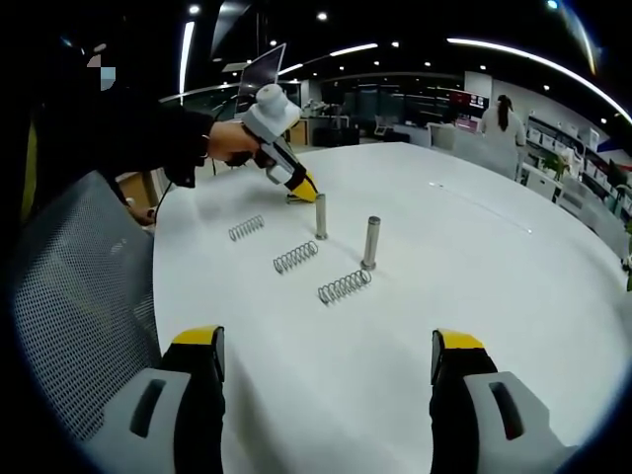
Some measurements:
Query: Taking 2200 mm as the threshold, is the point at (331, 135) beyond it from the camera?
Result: Yes
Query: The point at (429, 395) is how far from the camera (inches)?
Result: 4.1 in
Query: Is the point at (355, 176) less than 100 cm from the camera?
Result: Yes
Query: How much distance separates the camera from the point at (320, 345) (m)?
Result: 0.149 m
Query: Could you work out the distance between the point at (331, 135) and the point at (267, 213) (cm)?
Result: 459.0 cm
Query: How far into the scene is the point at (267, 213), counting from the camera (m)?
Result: 0.331 m
